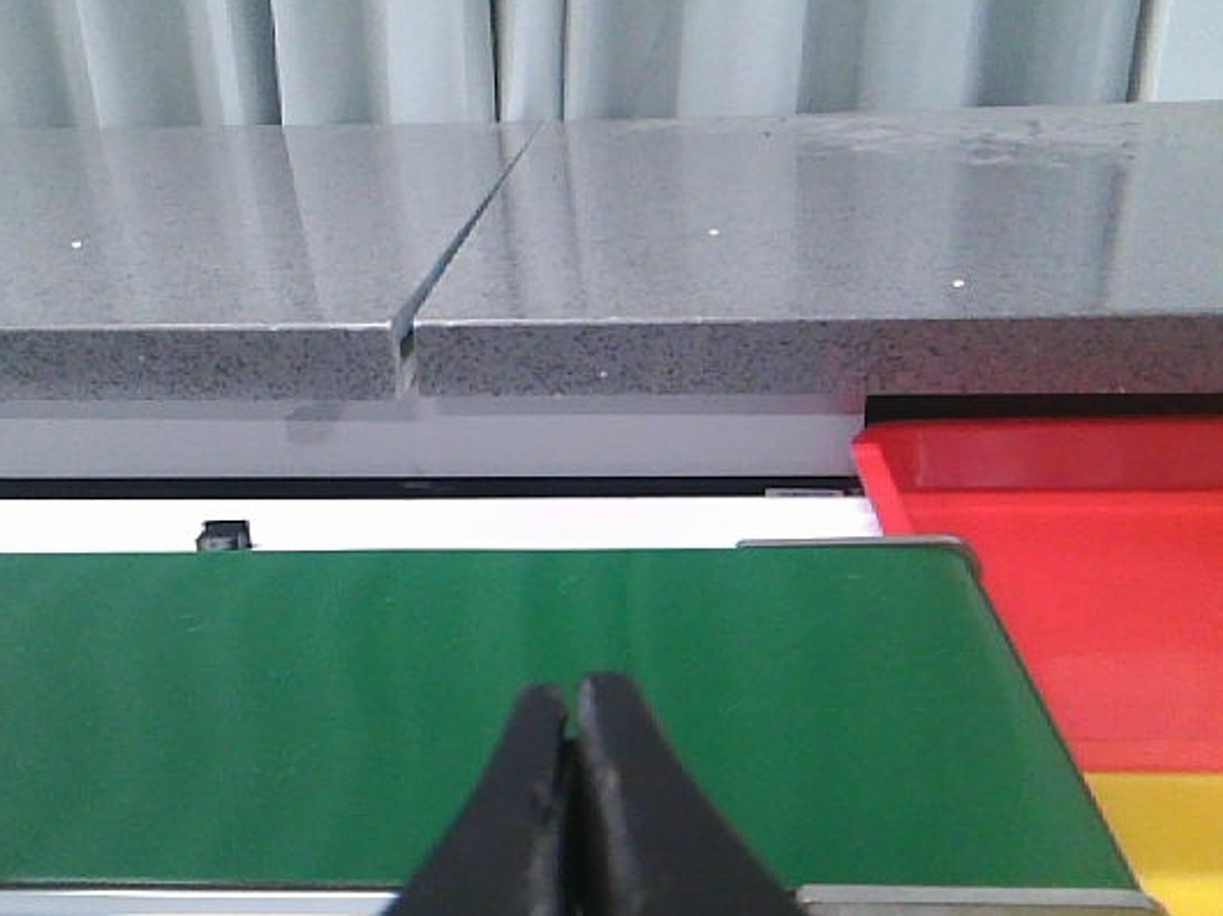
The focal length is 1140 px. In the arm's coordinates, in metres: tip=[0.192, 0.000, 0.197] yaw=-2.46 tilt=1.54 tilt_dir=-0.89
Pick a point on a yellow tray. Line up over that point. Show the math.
Yellow tray: pixel (1214, 845)
Spot straight below the gripper: below the image
Offset right in the image: about 0.178 m
Offset up in the image: about 0.171 m
Image right, in the arm's axes = (cos(yaw), sin(yaw)) = (cos(-2.46), sin(-2.46)) = (-0.777, -0.630)
Image up, in the arm's axes = (-sin(yaw), cos(yaw)) = (0.630, -0.777)
Move = offset right * image right + offset up * image up = 0.178 * (-0.777, -0.630) + 0.171 * (0.630, -0.777) = (-0.031, -0.245) m
Target = tip + move = (0.192, 0.000) + (-0.031, -0.245) = (0.161, -0.245) m
Length of the move = sqrt((-0.031)^2 + (-0.245)^2) = 0.247 m
Lined up already (within 0.02 m)? 0.247 >= 0.02, so no
